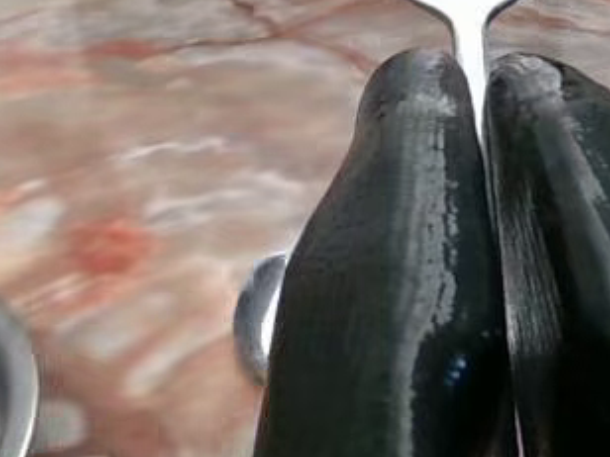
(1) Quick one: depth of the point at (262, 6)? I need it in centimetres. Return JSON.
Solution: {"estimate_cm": 67.1}
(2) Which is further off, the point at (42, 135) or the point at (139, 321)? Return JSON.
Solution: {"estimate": "point at (42, 135)"}
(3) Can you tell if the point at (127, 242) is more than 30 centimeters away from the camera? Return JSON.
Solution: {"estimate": true}
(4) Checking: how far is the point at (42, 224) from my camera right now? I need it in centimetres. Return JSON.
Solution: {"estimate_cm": 37.4}
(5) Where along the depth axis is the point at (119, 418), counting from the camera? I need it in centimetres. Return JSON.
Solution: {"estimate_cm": 26.8}
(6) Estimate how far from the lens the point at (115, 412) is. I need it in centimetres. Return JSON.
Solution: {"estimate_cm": 27.1}
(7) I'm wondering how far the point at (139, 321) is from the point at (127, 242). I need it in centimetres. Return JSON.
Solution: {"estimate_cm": 5.8}
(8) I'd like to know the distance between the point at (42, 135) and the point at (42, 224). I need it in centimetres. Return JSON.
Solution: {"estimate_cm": 10.3}
